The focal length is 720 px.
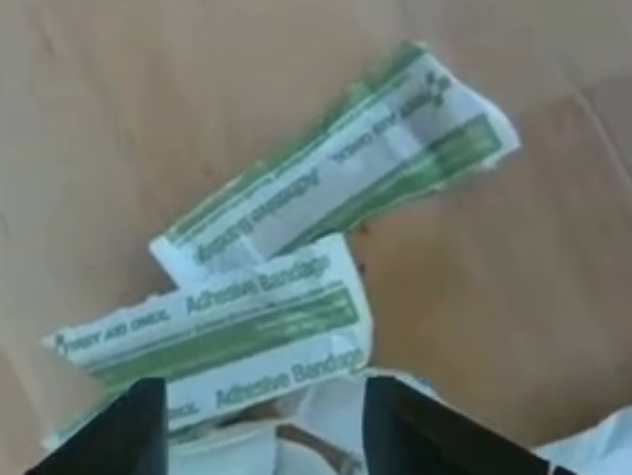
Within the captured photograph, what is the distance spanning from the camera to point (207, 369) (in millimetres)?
116

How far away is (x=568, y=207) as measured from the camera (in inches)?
4.55

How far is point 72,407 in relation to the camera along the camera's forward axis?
0.140 m

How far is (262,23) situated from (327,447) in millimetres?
71

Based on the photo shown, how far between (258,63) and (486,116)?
37 millimetres

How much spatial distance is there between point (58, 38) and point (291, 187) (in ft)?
0.167

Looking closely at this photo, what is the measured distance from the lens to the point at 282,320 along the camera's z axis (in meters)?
0.117

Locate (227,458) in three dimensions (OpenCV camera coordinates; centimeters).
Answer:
(-1.6, 3.9, 12.4)

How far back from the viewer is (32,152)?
132mm

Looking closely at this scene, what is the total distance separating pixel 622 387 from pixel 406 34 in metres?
0.064

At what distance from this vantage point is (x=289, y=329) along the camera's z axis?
0.117 m

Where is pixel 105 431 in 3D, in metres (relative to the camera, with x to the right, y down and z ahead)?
(-0.025, 0.023, 0.081)

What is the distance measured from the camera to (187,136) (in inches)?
4.94

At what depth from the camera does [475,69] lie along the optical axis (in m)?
0.115

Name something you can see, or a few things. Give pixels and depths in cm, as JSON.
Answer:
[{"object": "pale green-striped paper adhesive-bandage sachets", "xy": [229, 327], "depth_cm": 11.7}]
